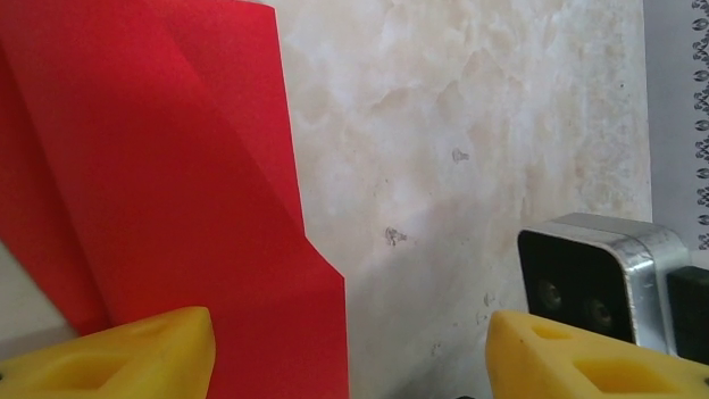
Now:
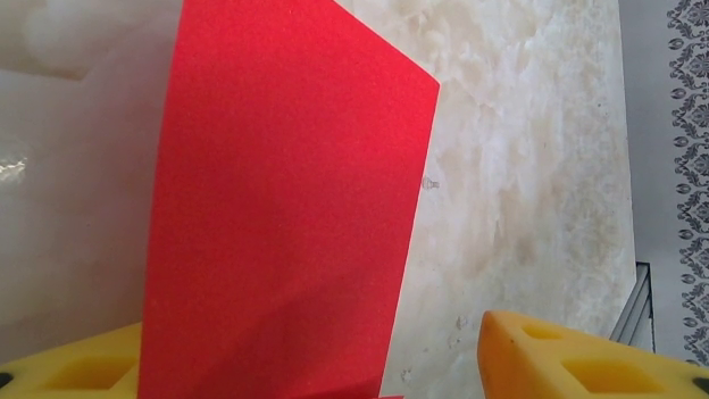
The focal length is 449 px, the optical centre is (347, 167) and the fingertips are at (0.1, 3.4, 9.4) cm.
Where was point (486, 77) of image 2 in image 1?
[515, 50]
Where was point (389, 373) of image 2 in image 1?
[418, 347]
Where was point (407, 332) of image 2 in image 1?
[437, 306]
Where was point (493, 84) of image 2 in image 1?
[521, 57]
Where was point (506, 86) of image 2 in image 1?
[533, 60]
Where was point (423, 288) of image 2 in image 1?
[452, 261]
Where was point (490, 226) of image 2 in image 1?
[517, 203]
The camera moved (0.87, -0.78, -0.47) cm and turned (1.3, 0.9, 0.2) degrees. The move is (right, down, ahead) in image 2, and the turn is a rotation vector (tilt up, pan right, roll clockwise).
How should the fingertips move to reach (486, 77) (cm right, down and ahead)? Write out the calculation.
In image 1: (515, 50)
Lens distortion: small
Without the rotation = (515, 50) rotated by (-1.3, -0.9, -0.2) degrees = (506, 61)
Disparity in x = 506 - 486 = 20 px
Pixels from centre = 506 - 347 = 159 px
Depth = (focal length × move right - pixels from centre × move ahead) / disparity = (449 × 0.87 - 159 × (-0.47)) / 20 = (390.63 - (-74.73)) / 20 = 465.36 / 20 = 23.3 cm
Right of the camera = (x - centre x) × depth / focal length = (486 - 347) × 23.3 / 449 = 7.2 cm
Down from the camera = (y - centre y) × depth / focal length = (77 - 167) × 23.3 / 449 = -4.7 cm
Offset = (right, down, depth) - fingertips = (7.2, -4.7, 23.3) - (0.1, 3.4, 9.4) = (7.1, -8.1, 13.9) cm
Between the fingers? no
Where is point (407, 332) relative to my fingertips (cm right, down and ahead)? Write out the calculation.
In image 1: (437, 306)
Lens distortion: small
Without the rotation = (437, 306) rotated by (-1.3, -0.9, -0.2) degrees = (431, 316)
Disparity in x = 431 - 407 = 24 px
Pixels from centre = 431 - 347 = 84 px
Depth = (focal length × move right - pixels from centre × move ahead) / disparity = (449 × 0.87 - 84 × (-0.47)) / 24 = (390.63 - (-39.48)) / 24 = 430.11 / 24 = 17.9 cm
Right of the camera = (x - centre x) × depth / focal length = (407 - 347) × 17.9 / 449 = 2.4 cm
Down from the camera = (y - centre y) × depth / focal length = (332 - 167) × 17.9 / 449 = 6.6 cm
Offset = (right, down, depth) - fingertips = (2.4, 6.6, 17.9) - (0.1, 3.4, 9.4) = (2.3, 3.2, 8.5) cm
Between the fingers? no
